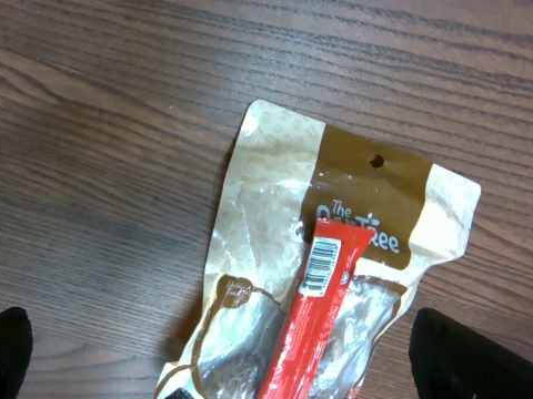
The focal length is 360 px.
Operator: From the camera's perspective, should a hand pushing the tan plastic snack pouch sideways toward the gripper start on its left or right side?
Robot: Right
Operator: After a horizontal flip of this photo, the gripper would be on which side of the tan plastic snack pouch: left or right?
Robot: Right
